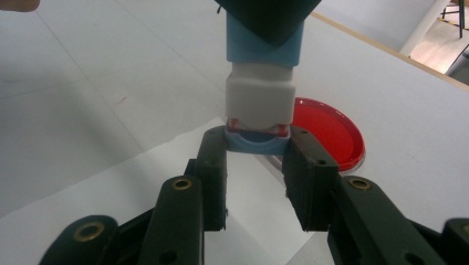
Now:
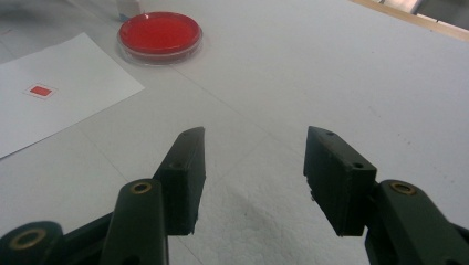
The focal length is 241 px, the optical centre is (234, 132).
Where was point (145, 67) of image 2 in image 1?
hidden
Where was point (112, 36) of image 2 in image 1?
hidden
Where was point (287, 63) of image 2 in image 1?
[463, 190]
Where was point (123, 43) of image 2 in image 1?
hidden
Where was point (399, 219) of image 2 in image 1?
on the gripper
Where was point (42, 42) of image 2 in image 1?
[166, 123]
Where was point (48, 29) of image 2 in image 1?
[167, 101]
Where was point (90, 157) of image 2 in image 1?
out of view
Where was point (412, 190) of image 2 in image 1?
on the gripper
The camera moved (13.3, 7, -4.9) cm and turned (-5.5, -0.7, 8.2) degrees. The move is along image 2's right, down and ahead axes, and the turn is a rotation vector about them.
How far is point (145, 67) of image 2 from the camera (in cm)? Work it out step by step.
Match in image 1: hidden, so can't triangulate
Depth ~ 21.4 cm
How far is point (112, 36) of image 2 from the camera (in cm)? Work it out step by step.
Match in image 1: hidden, so can't triangulate
Depth ~ 24.3 cm
